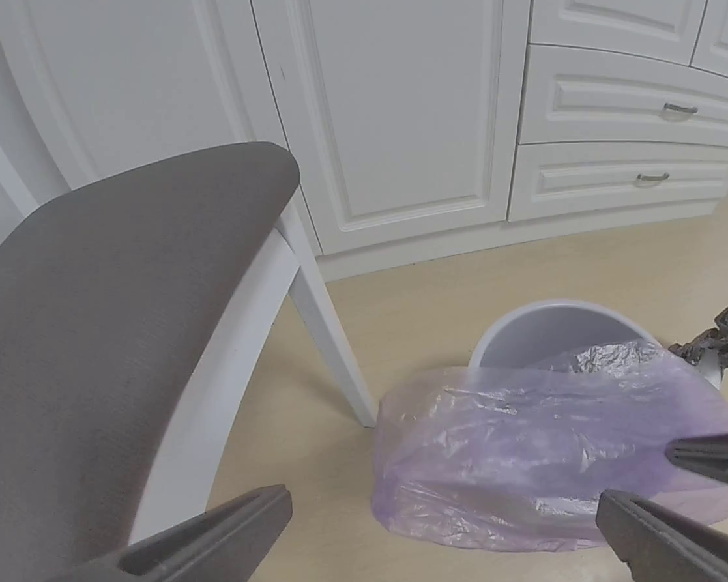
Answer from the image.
depth to pixel x=434, y=152	576 mm
depth to pixel x=213, y=96	467 mm
depth to pixel x=231, y=263	162 mm
depth to pixel x=540, y=208	676 mm
depth to pixel x=369, y=545	400 mm
